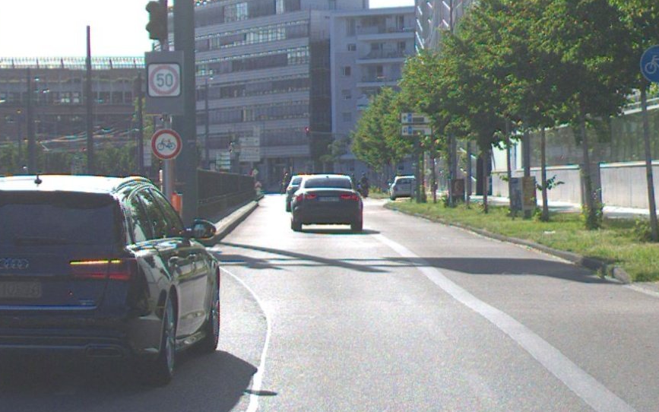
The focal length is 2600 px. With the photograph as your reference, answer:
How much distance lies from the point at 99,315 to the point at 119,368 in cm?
43

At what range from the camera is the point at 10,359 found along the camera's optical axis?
1653cm

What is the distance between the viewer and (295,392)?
59.5ft

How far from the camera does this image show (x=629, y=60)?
150 feet

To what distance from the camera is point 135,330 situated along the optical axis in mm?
16556

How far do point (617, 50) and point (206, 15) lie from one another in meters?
9.48

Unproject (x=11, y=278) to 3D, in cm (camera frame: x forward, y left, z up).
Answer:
(1664, 202, -46)

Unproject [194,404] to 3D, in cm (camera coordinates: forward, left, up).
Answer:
(1745, 90, -131)

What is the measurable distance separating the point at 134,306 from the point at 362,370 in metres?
3.70

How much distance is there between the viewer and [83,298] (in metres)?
16.6

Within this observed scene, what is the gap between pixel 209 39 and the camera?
1983 inches

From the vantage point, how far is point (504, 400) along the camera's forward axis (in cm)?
1756

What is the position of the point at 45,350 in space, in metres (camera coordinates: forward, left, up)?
(16.54, 1.80, -0.91)

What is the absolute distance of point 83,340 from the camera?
16386 mm

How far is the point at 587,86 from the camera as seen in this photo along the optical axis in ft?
178
